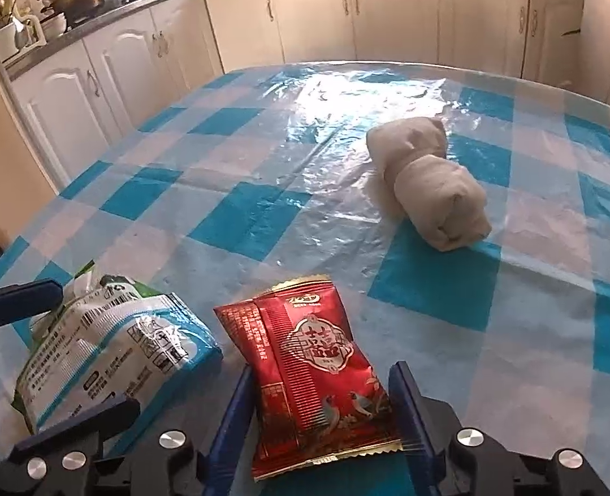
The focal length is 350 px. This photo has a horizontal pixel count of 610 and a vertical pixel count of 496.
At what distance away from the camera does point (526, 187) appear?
0.196 meters

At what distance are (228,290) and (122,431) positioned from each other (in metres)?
0.085

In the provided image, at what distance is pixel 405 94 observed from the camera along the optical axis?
0.310 m

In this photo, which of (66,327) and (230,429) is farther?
(66,327)

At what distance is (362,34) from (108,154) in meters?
1.572

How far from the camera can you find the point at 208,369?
0.136m

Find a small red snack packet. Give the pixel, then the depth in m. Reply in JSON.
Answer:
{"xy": [319, 380], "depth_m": 0.114}

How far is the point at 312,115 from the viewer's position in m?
0.297

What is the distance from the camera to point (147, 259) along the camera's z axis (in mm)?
195

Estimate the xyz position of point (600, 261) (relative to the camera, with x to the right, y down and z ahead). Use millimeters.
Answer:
(166, 2, 145)

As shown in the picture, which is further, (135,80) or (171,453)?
(135,80)

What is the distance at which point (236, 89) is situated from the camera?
0.386 metres

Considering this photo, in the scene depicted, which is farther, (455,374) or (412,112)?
(412,112)

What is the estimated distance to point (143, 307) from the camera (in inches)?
5.52

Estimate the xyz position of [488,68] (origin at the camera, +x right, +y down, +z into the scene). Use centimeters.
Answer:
(84.0, -88.2, 133.0)

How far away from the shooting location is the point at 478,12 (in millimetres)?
1151

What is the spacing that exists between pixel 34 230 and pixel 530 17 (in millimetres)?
1770

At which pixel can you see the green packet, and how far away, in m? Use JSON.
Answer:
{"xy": [121, 346], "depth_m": 0.123}

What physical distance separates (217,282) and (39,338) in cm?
9.9
